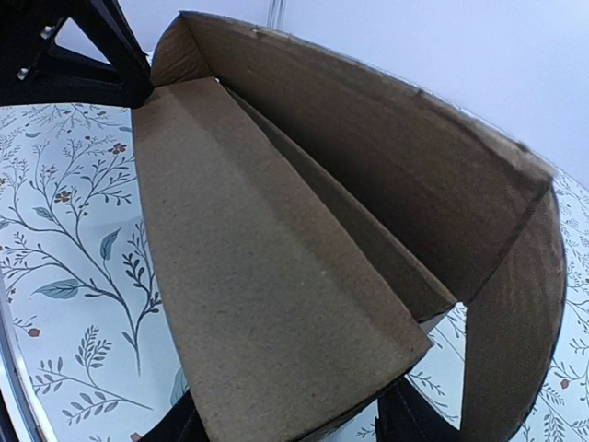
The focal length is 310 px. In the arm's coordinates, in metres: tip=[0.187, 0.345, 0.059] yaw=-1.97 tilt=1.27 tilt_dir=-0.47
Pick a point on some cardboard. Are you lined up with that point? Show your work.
Cardboard: at (336, 248)
Spot straight below the gripper: (299, 380)
Error right in the image ≈ 0.003 m
Error up in the image ≈ 0.025 m
Image right, in the arm's axes = (cos(yaw), sin(yaw)) = (cos(-1.97), sin(-1.97)) = (-0.389, -0.921)
Image up, in the arm's axes = (-sin(yaw), cos(yaw)) = (0.921, -0.389)
Move = error right × image right + error up × image up = 0.003 × (-0.389, -0.921) + 0.025 × (0.921, -0.389) = (0.022, -0.012) m
Goal = tip + move = (0.187, 0.345) + (0.022, -0.012) = (0.209, 0.333) m
Length of the move = √(0.022² + (-0.012)²) = 0.025 m
Lined up (within 0.02 m)? 0.025 ≥ 0.02, so no
